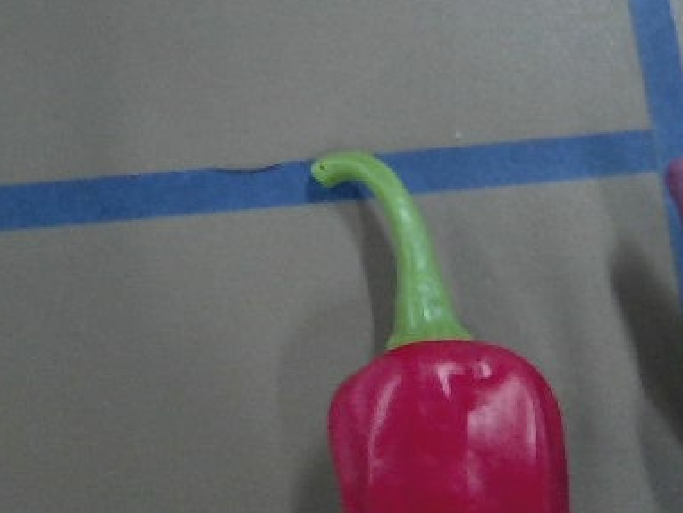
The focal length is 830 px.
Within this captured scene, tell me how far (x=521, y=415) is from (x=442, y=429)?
13mm

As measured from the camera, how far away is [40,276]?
0.610 ft

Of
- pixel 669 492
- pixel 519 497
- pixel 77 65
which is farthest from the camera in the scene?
pixel 77 65

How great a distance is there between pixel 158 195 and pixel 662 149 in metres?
0.114

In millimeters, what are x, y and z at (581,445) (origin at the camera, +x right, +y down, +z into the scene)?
(51, 41, 174)

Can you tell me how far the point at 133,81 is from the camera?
0.192 m

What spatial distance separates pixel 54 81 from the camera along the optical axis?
0.193m

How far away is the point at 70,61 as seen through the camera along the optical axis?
0.194 meters

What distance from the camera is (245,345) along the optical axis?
181 mm

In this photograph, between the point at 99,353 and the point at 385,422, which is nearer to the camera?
the point at 385,422

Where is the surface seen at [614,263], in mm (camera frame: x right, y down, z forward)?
(60, 2, 180)

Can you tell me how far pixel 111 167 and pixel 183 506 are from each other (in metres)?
0.075

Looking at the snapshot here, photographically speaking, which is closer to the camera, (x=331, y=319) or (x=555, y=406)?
(x=555, y=406)

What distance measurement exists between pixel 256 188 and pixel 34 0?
0.068m

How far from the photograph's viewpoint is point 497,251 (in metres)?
0.182

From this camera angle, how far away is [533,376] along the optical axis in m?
0.136

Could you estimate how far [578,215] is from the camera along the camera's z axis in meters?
0.182

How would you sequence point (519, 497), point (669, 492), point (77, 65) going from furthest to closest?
point (77, 65) → point (669, 492) → point (519, 497)

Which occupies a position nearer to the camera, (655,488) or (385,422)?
(385,422)

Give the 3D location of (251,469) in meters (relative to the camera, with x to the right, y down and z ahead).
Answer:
(-0.019, 0.045, 0.177)

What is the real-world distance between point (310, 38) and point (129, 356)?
8.2 cm

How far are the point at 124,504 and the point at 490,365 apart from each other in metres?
0.088

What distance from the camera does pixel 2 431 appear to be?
0.595ft
